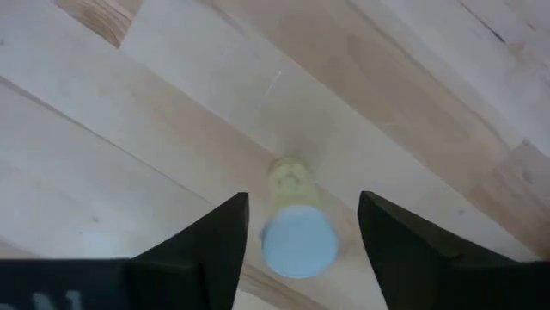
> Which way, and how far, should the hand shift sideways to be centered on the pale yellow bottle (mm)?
Left: 4 mm.
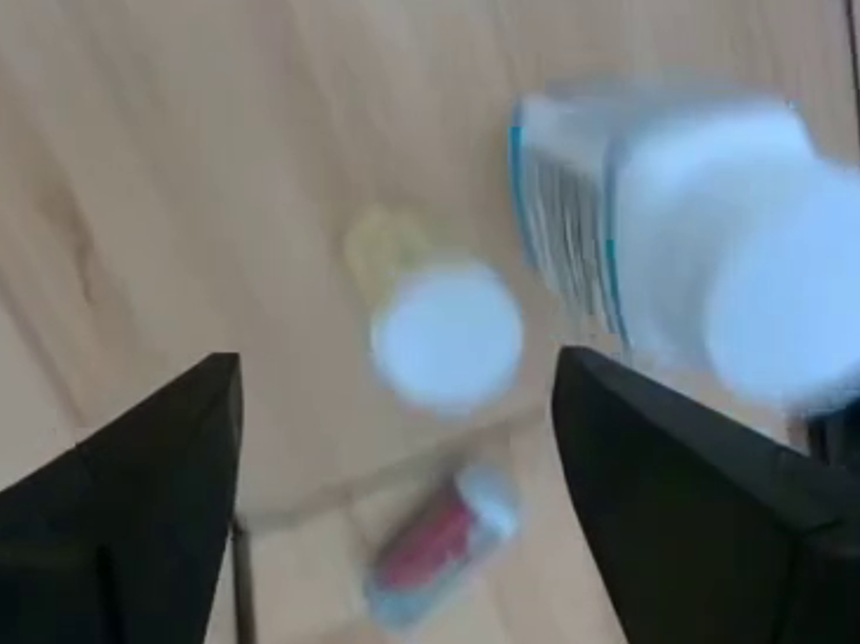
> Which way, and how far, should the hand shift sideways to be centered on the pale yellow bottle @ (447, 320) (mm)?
Right: 10 mm.
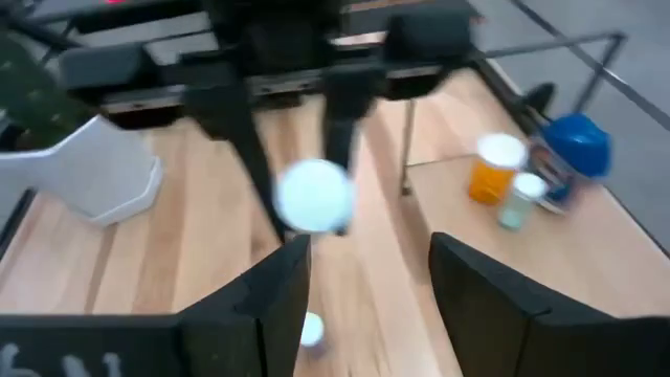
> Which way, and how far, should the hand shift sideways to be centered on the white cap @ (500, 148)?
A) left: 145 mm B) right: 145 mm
B
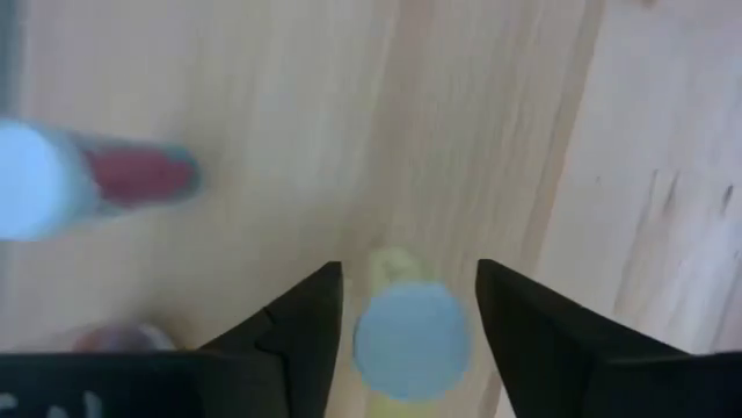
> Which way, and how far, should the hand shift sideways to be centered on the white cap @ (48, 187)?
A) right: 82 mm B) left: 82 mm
B
